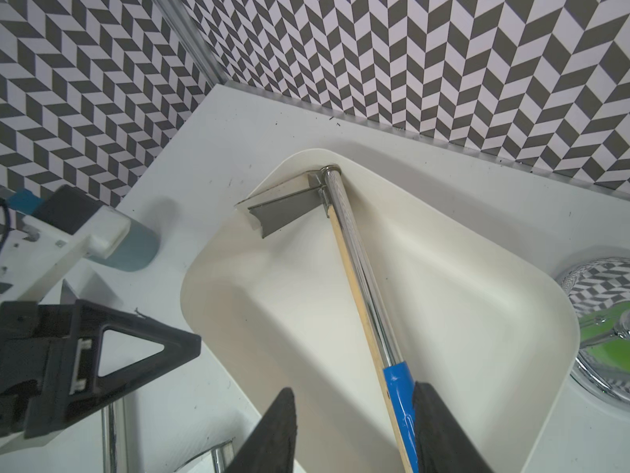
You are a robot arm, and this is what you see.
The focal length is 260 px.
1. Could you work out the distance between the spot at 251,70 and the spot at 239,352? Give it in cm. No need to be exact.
About 50 cm
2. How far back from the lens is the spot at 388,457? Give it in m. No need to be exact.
About 0.27 m
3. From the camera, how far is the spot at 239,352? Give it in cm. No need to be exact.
About 32 cm
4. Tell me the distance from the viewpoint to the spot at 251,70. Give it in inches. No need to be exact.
About 22 in
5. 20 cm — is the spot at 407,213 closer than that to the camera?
No
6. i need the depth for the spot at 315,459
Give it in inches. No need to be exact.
About 10 in
